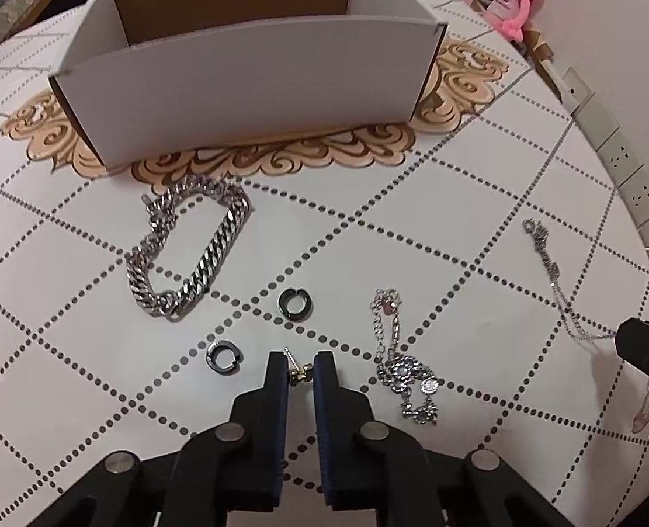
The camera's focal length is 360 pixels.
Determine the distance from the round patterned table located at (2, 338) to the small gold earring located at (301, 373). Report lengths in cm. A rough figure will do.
~15cm

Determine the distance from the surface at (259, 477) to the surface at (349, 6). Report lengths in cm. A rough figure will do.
~28cm

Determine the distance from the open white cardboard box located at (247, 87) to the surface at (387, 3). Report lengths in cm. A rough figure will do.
~11cm

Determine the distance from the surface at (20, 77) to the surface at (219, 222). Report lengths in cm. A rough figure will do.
~27cm

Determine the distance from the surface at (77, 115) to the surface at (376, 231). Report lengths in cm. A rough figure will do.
~15cm

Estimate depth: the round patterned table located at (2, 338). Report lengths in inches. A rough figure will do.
~5in

